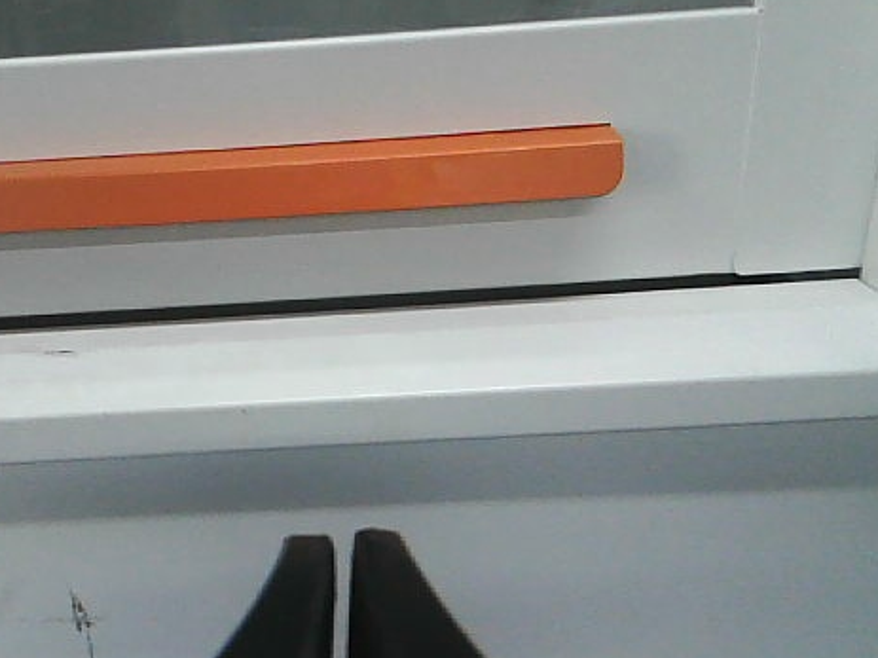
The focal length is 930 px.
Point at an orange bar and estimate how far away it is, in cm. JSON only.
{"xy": [539, 164], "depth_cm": 34.9}
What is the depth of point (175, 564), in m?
0.38
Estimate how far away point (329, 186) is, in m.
0.35
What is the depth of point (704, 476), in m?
0.36
